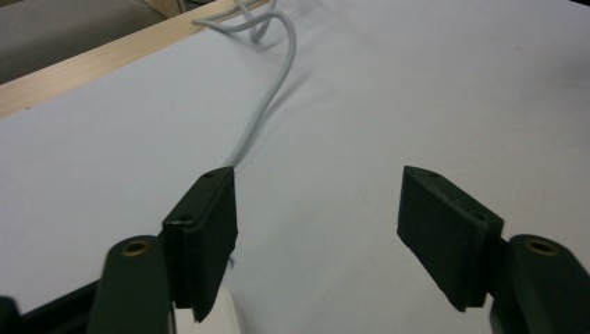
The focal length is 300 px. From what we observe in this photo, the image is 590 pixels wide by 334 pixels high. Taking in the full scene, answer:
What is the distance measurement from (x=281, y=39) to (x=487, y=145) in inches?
9.88

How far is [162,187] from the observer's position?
0.24 meters

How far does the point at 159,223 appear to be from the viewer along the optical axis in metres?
0.22

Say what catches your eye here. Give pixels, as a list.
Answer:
- strip [212,319]
- cable [266,105]

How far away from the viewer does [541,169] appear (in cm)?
25.2

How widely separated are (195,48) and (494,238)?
0.37 metres

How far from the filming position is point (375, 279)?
19.7 cm

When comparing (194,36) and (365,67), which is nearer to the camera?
(365,67)

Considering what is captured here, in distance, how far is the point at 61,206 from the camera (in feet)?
0.75

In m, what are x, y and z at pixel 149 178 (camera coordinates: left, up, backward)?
(0.118, -0.009, -0.244)

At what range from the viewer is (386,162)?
0.837 ft

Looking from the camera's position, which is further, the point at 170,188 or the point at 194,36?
the point at 194,36

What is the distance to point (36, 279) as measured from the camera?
19.6 centimetres

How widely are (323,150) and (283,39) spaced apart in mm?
178

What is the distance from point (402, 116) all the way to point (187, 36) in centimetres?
28.8

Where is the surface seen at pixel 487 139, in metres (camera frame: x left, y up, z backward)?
(-0.174, 0.025, -0.272)

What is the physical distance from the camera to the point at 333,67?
0.34 meters

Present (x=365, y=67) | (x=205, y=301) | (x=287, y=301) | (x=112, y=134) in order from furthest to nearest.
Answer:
1. (x=365, y=67)
2. (x=112, y=134)
3. (x=287, y=301)
4. (x=205, y=301)
